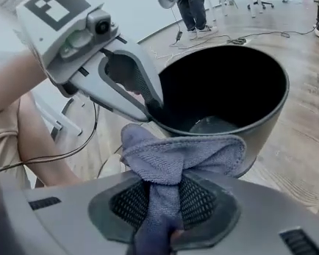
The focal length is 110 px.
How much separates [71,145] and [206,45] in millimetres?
1472

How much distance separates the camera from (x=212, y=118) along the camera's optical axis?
10.44 inches

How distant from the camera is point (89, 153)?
634mm

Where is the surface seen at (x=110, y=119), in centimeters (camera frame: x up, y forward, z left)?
(5.1, 74.1, 33.9)

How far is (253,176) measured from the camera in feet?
0.74

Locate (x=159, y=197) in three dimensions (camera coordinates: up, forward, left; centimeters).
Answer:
(-6.2, 9.2, 0.0)

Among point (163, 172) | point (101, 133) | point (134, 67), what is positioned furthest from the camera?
point (101, 133)

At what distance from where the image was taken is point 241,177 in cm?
24.3

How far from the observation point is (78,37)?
8.1 cm

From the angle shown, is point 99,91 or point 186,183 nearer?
point 186,183

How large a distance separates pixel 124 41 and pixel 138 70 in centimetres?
4.6

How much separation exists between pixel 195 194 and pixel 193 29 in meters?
1.54

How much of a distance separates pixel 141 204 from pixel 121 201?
3.5 centimetres

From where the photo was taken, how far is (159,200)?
0.09m

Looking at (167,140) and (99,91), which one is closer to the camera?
(167,140)

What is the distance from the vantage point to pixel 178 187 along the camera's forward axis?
0.09 m

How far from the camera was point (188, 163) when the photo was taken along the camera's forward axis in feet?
0.29
